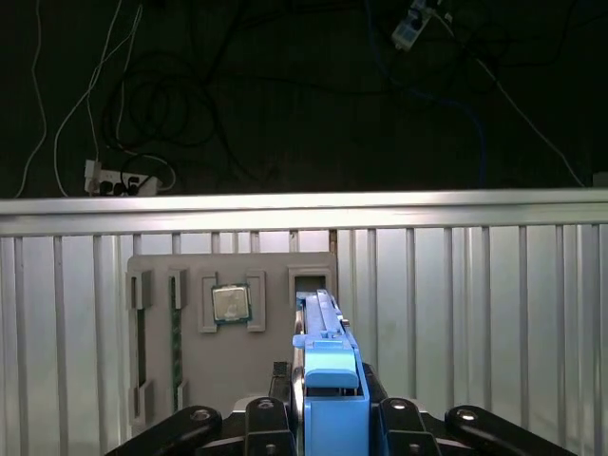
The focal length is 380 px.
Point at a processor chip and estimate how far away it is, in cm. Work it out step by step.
Location: (231, 298)
Edge pixels: (230, 285), (233, 322)
Apparent size = √((233 - 230)² + (322 - 285)²) = 37 px
Actual size ≈ 3.7 cm
Distance = focal length · actual size / apparent size = 380 · 3.7 / 37 = 38.0 cm
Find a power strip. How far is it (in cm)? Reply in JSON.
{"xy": [102, 182], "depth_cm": 117.3}
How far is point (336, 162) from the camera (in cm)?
122.1
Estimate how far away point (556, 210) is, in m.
0.39
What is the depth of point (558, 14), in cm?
123.2
